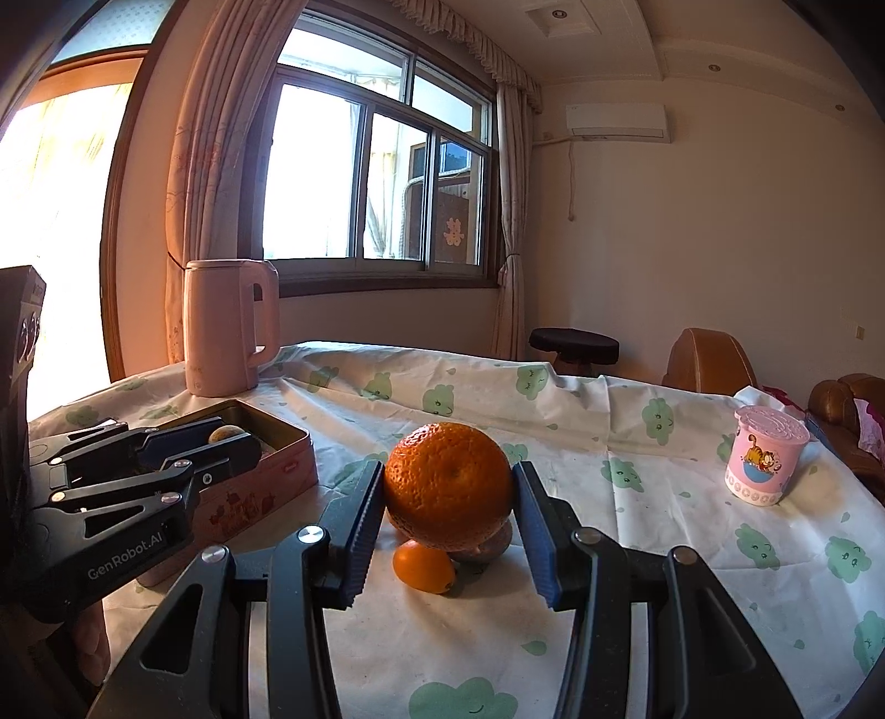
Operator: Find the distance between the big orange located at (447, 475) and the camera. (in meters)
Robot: 0.103
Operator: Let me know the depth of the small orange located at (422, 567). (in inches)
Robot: 6.9
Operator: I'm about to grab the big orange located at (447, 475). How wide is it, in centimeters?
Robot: 4.1
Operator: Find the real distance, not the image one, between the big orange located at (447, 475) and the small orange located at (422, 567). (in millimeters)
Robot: 109
